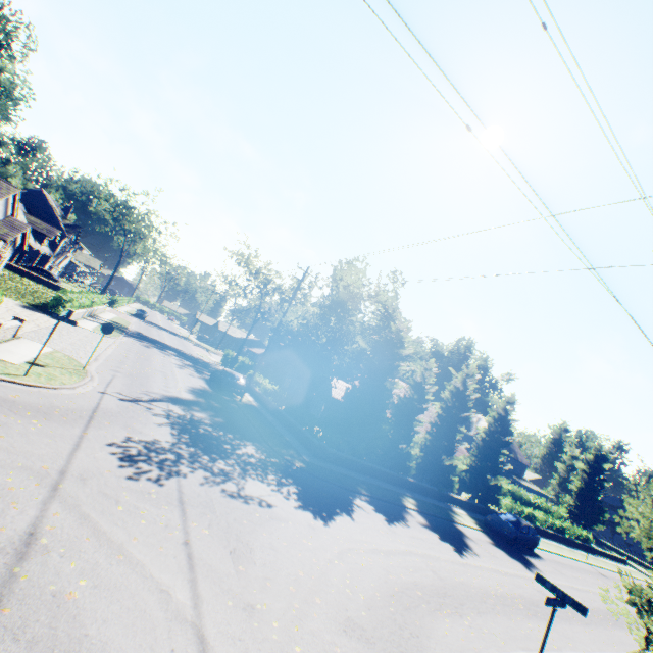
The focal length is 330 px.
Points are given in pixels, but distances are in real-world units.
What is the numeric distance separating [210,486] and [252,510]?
1.47 meters

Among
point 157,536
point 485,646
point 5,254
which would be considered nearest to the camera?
point 157,536

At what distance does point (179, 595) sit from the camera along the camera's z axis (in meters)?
5.54

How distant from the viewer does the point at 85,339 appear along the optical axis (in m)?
20.8

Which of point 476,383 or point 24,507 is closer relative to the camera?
point 24,507

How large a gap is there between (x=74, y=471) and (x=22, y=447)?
1287 mm

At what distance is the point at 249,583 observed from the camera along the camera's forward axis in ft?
21.7

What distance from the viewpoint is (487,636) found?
9.05 meters

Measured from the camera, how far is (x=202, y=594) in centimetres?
579

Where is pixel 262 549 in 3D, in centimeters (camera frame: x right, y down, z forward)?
(-156, 544, 797)

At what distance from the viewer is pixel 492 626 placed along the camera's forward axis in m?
9.70

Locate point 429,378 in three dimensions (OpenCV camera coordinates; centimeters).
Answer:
(786, 395, 2503)

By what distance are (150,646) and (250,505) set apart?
17.9 ft

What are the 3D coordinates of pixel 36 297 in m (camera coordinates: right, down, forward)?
(-24.56, -2.46, 27.62)

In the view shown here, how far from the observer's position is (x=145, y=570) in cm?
570

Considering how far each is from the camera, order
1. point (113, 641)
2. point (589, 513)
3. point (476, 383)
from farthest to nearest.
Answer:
point (476, 383), point (589, 513), point (113, 641)

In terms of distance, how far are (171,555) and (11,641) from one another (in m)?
2.73

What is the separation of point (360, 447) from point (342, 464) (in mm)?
1543

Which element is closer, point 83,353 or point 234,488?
point 234,488

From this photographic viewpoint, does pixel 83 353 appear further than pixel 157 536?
Yes

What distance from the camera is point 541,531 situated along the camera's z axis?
104 ft

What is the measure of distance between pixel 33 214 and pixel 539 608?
66.2 m

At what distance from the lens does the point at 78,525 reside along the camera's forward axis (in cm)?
596
